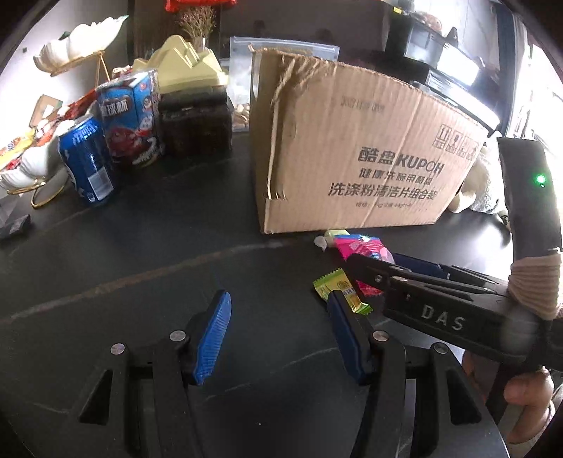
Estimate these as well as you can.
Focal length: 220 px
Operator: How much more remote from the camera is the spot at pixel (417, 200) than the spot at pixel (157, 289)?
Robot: 32 mm
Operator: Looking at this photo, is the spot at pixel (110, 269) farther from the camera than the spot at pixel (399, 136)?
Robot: yes
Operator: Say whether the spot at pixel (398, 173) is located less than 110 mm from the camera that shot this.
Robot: no
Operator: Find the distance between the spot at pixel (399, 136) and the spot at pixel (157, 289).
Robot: 229 mm
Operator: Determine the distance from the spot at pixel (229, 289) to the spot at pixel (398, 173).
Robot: 173 mm
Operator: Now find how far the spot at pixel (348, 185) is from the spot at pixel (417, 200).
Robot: 94 mm
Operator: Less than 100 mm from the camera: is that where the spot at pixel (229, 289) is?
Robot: no
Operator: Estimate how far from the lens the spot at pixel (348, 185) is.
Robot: 165 mm
